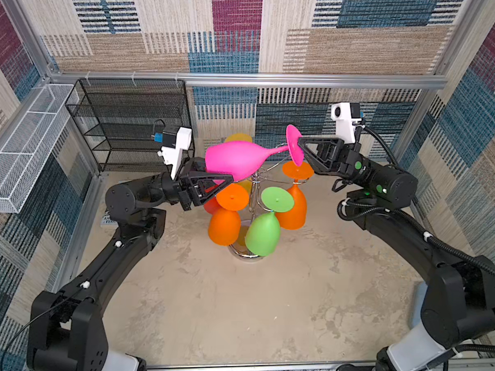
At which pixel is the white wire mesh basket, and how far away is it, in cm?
(4, 187), 71.3 cm
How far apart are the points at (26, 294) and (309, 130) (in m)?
1.046
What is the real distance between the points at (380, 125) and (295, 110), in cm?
33.2
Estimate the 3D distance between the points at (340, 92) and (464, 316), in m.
0.787
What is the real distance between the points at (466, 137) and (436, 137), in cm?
13.8
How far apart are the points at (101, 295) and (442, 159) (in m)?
1.045
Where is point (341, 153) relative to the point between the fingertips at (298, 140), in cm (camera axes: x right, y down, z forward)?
8.0, 2.3, -0.2
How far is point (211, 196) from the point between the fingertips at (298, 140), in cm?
19.3
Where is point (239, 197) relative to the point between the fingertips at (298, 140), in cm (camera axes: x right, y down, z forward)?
-10.9, 10.8, 11.9
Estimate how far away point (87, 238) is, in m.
1.032
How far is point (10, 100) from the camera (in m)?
0.802
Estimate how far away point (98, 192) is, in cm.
117.6
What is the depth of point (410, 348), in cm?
59.4
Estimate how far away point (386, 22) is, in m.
0.870
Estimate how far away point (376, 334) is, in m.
0.831
